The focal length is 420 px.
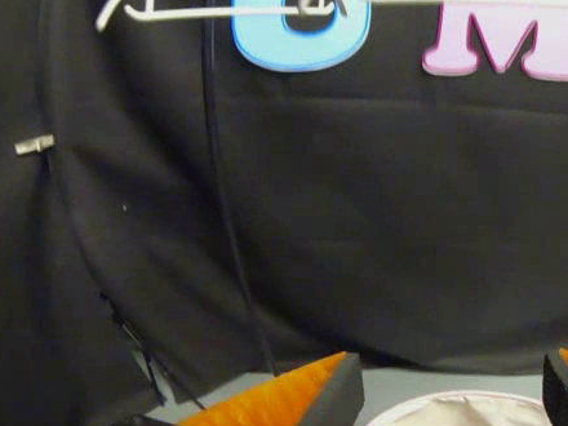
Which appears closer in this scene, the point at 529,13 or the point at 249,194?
the point at 529,13

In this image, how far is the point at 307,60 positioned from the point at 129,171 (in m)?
0.518

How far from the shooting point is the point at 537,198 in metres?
0.778

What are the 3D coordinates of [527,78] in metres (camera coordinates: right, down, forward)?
(0.460, -0.304, 0.662)

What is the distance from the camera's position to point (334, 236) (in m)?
0.947

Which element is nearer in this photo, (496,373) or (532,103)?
(532,103)

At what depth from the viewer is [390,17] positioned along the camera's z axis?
2.244 feet

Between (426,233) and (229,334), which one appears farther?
(229,334)

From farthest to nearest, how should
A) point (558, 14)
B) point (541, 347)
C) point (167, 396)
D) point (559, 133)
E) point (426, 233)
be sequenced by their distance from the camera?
point (167, 396) > point (541, 347) > point (426, 233) > point (559, 133) > point (558, 14)

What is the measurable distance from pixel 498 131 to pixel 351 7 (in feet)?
1.359

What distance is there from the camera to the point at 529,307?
36.97 inches

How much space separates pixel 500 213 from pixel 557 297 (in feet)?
1.218

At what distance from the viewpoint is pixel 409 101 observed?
2.460 ft

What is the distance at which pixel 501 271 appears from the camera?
894 mm

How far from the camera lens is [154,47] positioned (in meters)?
0.816

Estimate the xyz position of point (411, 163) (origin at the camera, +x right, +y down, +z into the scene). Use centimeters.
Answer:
(25.9, -11.6, 81.2)

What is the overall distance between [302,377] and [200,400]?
137.3cm

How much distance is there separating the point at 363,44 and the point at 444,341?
0.907 m

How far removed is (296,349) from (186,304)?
1.161 feet

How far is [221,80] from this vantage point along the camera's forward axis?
825mm

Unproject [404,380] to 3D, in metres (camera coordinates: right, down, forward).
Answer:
(0.331, 0.610, 1.182)

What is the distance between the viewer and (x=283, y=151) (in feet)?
2.852

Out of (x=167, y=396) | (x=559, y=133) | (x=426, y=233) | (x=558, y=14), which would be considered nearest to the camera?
(x=558, y=14)
